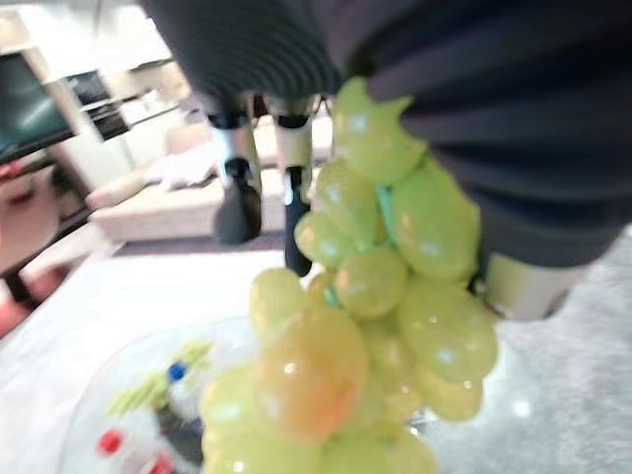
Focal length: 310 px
please estimate depth for the surface at x=551, y=20
Report lengths in metres.
0.042
The surface at x=293, y=127 and the surface at x=277, y=449: distance in metres?
0.109
Give me the range from the camera to the surface at x=293, y=127. Report lengths in metres.
0.122
